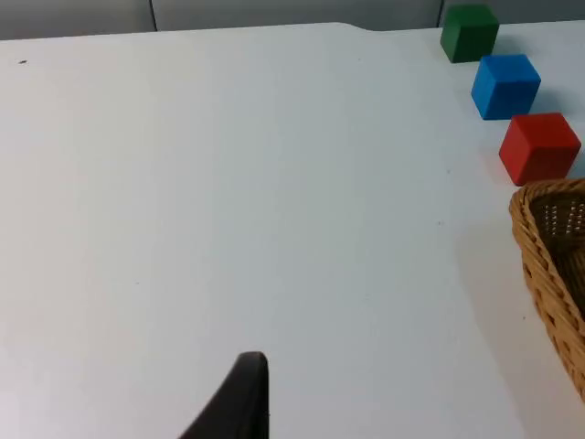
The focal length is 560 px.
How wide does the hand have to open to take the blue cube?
7 centimetres
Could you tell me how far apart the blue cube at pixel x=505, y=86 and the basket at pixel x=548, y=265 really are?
25 centimetres
